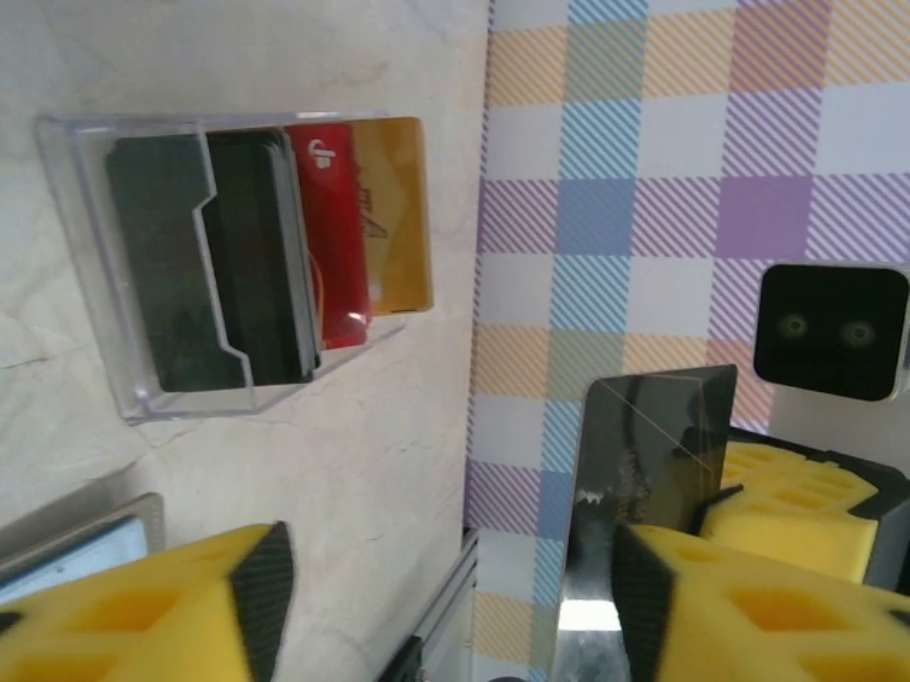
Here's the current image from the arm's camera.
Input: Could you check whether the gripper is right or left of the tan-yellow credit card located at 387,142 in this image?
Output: right
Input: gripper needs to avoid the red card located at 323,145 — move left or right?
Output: right
